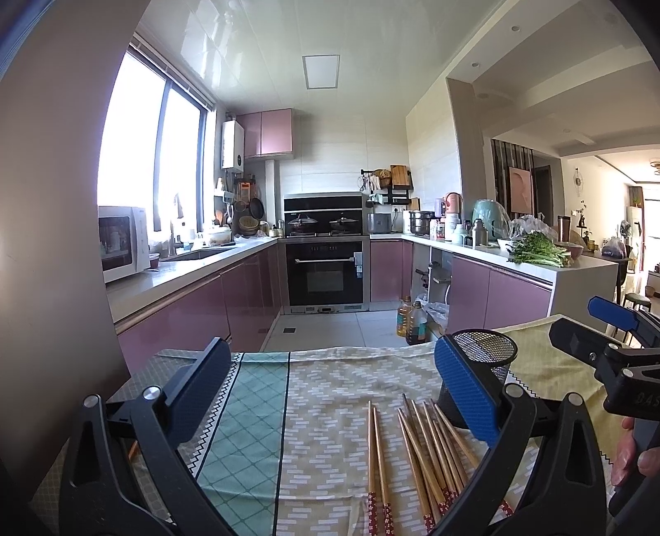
distance from camera to pixel 335,134? Use feet. 9.3 ft.
From this vantage point, how far off is pixel 384,156? Use feet. 9.5 ft.
Check the photo: how much farther is pixel 374,211 than pixel 442,124? Use feet. 3.5 ft.
Pixel 401,106 is less than 15 ft from camera, true? Yes or no? Yes.
Estimate depth: pixel 313,305. Use feet. 8.5 ft.
How far does the camera sit from pixel 479,400? Use feet. 0.2 ft.
how far is it pixel 442,124 to pixel 335,134
Use feet. 4.5 ft.
